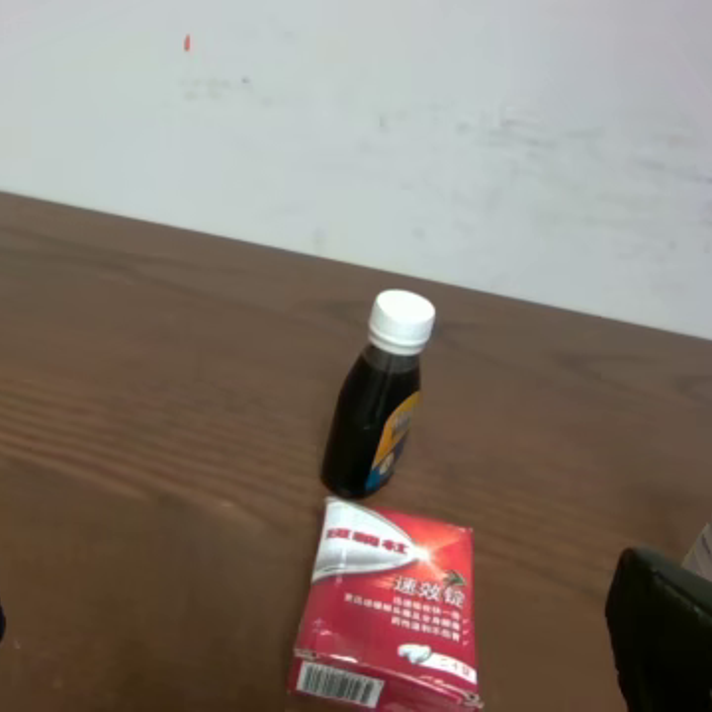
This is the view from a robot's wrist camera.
If a horizontal line swept up the image from its bottom edge, which would it touch first, the red packet at column 384, row 649 or the bottle at column 378, row 396?
a: the red packet
b: the bottle
a
If you slide a sheet of paper down over the printed photo from its top edge, which of the bottle at column 378, row 396 or the red packet at column 384, row 649 gets hidden first?
a: the red packet
b: the bottle
b
Splitting the photo into two halves along a vertical line through the gripper, is the bottle at column 378, row 396 missing from the right or left part?
a: right
b: left
b
